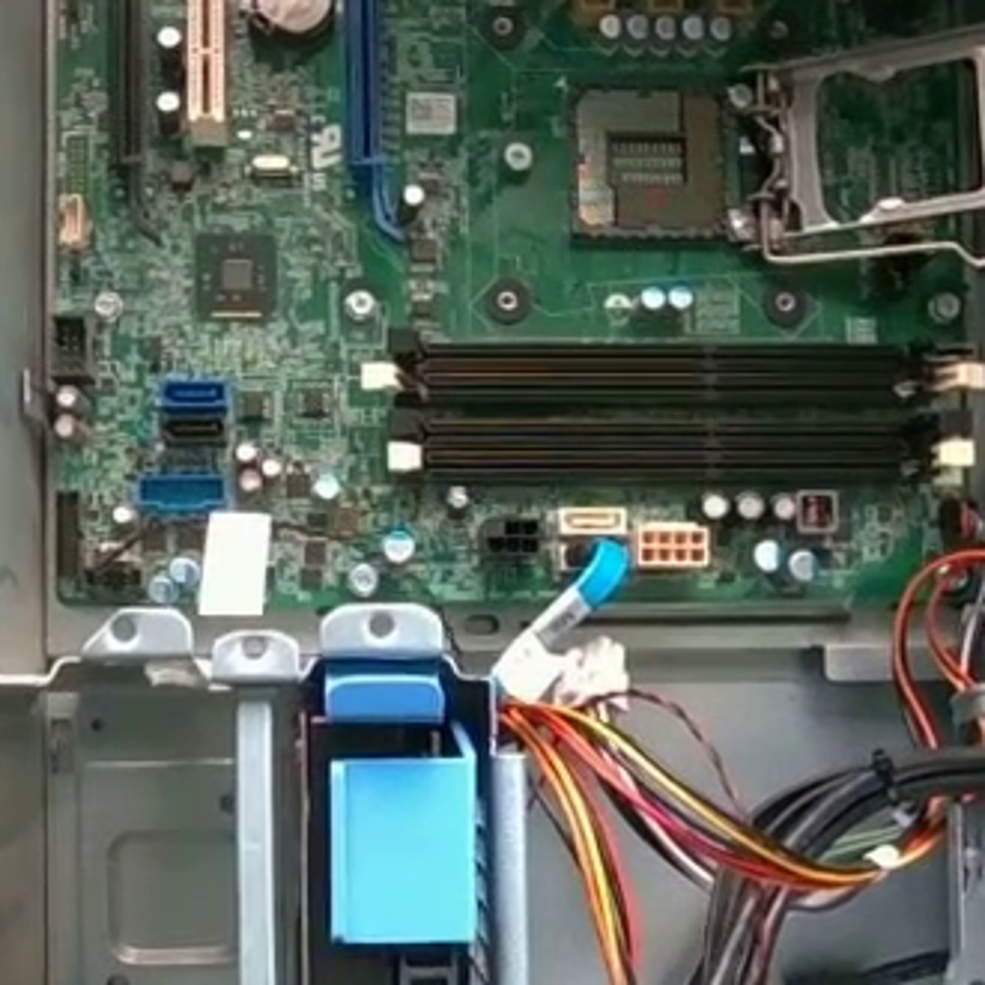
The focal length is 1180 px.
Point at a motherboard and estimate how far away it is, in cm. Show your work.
Pixel: (428, 279)
Edges: (55, 268), (965, 268)
Span in the image = 965 − 55 = 910 px
Real span ≈ 24.4 cm
Depth = focal length × real span ÷ span in the image = 1180 × 24.4 ÷ 910 = 31.6 cm
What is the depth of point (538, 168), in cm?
31.6
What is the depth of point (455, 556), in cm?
31.2
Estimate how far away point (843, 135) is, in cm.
31.7
